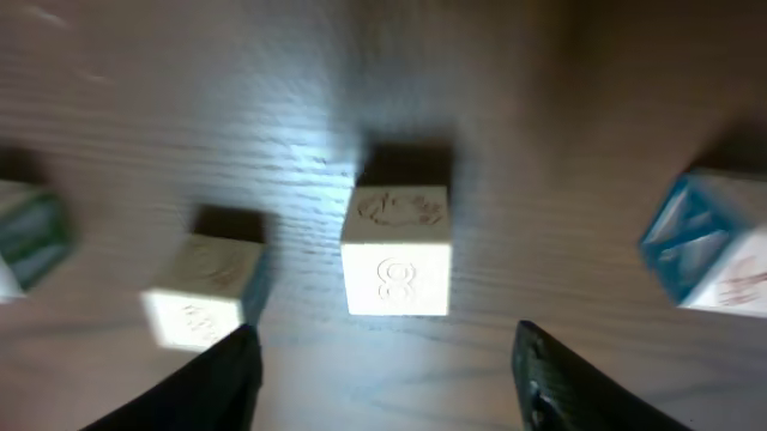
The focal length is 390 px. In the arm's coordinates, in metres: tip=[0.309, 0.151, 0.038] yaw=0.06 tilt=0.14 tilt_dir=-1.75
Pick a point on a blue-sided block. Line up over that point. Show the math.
Blue-sided block: pixel (707, 244)
Going straight down, the gripper lands at: (382, 295)
Offset right in the picture ≈ 0.088 m
Offset up in the picture ≈ 0.018 m
Picture right, in the arm's axes = (cos(yaw), sin(yaw)) = (cos(0.06), sin(0.06)) = (0.998, 0.060)
Picture up, in the arm's axes = (-sin(yaw), cos(yaw)) = (-0.060, 0.998)
Move = offset right × picture right + offset up × picture up = 0.088 × (0.998, 0.060) + 0.018 × (-0.060, 0.998) = (0.087, 0.023) m
New position = tip + move = (0.309, 0.151) + (0.087, 0.023) = (0.396, 0.174) m
Length of the move = √(0.087² + 0.023²) = 0.090 m
Lined up already (within 0.02 m)? 0.090 ≥ 0.02, so no
